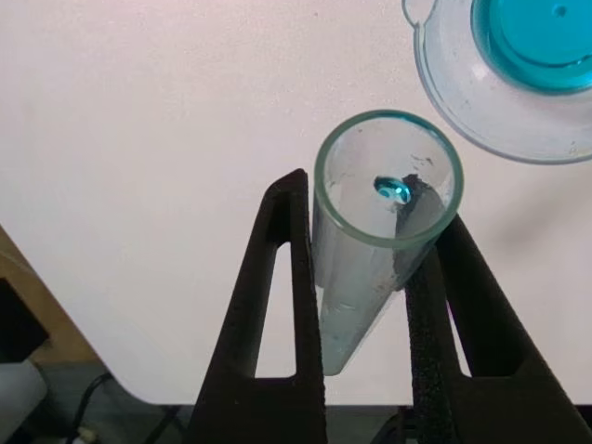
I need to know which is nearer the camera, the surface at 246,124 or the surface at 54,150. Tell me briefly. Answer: Looks like the surface at 246,124.
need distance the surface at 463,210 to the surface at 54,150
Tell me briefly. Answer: approx 26.8 cm
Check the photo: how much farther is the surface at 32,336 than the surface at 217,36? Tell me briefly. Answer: 193.4 cm more distance.
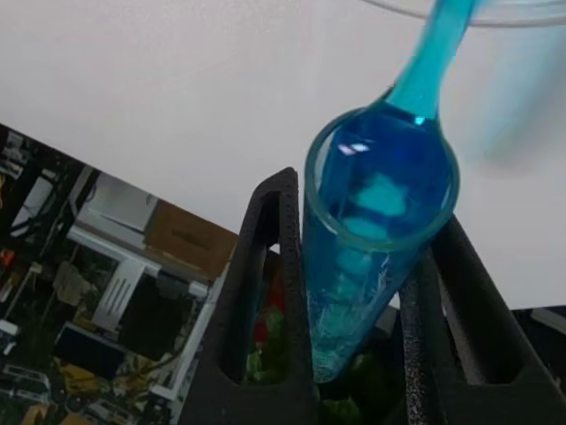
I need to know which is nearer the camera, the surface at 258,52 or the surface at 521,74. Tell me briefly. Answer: Looks like the surface at 521,74.
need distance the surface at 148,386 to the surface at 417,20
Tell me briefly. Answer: approx 298.0 cm
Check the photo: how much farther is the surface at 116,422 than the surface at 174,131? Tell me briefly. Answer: 257.6 cm more distance.
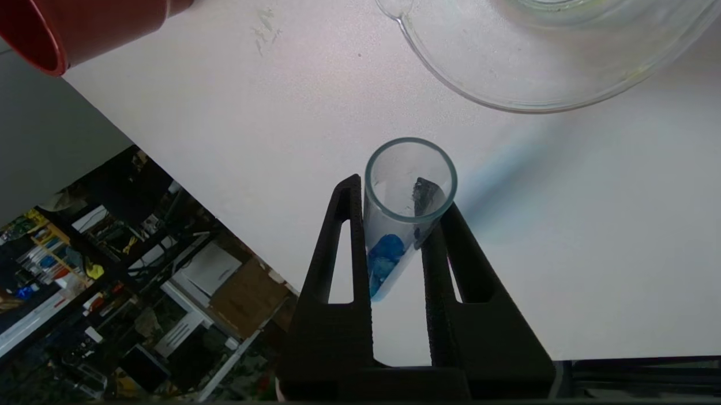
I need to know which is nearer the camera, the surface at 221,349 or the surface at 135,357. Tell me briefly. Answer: Looks like the surface at 135,357.
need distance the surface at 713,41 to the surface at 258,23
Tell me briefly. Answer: approx 21.2 cm
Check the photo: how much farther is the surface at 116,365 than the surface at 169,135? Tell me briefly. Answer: 190.0 cm more distance.
